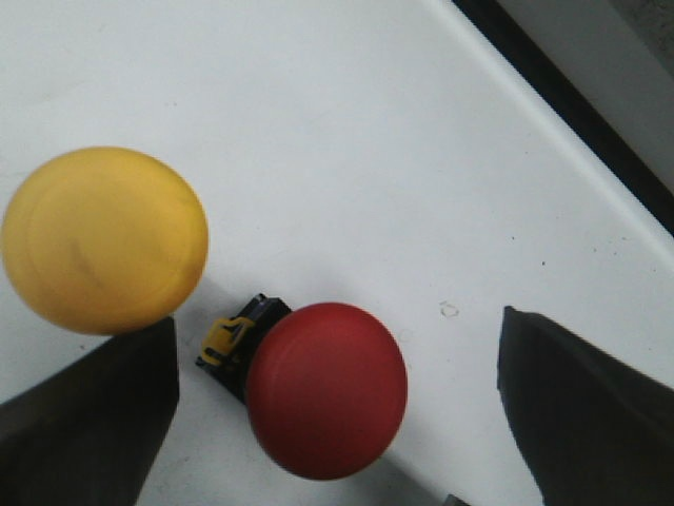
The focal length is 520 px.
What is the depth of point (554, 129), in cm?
25.6
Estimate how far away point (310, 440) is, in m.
0.112
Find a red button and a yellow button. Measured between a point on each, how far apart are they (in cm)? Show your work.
Red button: at (326, 395), depth: about 11.5 cm
Yellow button: at (103, 236), depth: about 10.3 cm
Gap across the image: about 5.6 cm
Depth gap = 11.5 - 10.3 = 1.2 cm
Straight-line distance = sqrt(gap across the image^2 + depth gap^2) = sqrt(5.6^2 + 1.2^2) = 5.7 cm
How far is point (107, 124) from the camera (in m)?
0.177
